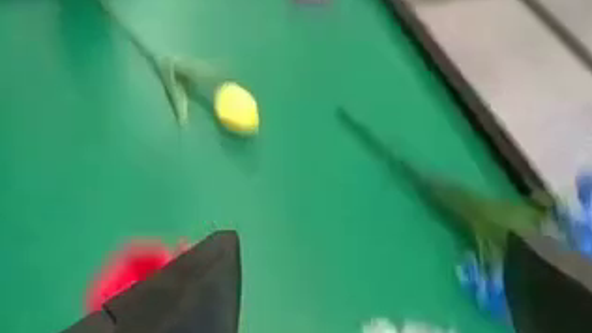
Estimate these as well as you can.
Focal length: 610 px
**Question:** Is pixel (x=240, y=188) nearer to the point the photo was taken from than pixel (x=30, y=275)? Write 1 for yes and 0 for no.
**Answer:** 0

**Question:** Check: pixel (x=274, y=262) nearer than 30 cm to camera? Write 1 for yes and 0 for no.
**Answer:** 0

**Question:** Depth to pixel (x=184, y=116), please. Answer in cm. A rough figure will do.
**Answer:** 63

